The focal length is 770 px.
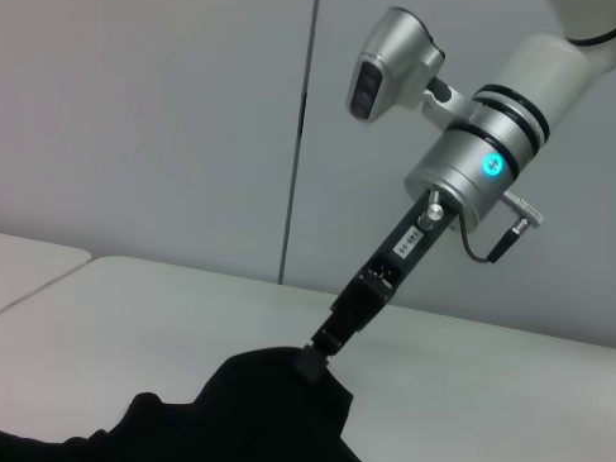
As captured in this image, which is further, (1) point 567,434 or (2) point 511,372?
(2) point 511,372

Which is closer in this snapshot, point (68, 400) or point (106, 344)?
point (68, 400)

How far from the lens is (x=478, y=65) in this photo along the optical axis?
749mm

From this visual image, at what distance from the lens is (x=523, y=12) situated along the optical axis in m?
0.733

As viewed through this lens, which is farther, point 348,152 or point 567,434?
point 348,152

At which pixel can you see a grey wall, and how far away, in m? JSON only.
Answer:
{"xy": [144, 104], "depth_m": 0.811}

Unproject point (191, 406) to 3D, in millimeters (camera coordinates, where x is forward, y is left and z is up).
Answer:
(508, 77, -117)

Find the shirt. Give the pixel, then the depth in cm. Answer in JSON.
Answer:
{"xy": [258, 447], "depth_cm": 45.9}

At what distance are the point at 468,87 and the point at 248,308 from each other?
301 mm

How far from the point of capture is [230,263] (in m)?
0.836

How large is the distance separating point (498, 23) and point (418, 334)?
303 millimetres

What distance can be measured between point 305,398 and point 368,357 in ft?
0.578

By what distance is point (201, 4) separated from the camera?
0.778m

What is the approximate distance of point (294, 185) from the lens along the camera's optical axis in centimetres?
80.5

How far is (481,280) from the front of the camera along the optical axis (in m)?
0.796

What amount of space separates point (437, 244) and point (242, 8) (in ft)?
1.013

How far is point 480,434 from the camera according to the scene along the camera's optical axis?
55.4 cm

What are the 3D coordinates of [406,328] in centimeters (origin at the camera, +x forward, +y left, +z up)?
(74.3, -9.5, -9.4)

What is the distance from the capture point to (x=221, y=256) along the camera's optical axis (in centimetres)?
83.6
